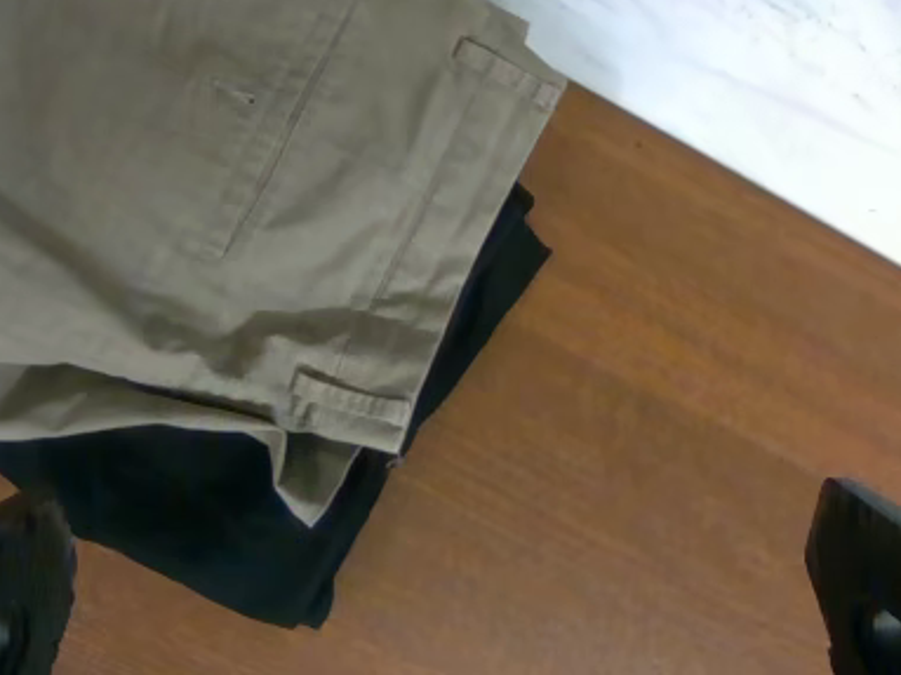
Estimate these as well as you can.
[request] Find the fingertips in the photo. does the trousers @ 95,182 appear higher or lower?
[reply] The trousers @ 95,182 is higher in the photo.
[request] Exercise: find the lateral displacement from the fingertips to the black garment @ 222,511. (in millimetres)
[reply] Should be 98 millimetres to the left.
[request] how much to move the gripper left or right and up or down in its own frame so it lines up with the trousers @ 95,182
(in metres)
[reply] The in-plane displacement from the gripper axis to the trousers @ 95,182 amounts to 0.148 metres to the left and 0.041 metres down.
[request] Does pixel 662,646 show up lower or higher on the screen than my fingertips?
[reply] Pixel 662,646 is lower in the photo.
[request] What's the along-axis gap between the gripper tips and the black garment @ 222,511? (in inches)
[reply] Looks like 7.1 inches.
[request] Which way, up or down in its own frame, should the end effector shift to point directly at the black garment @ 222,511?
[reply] To aim directly at the black garment @ 222,511, the end effector must shift, in its own frame, down.
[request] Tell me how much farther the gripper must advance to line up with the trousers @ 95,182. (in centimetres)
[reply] Estimated 23.1 centimetres.
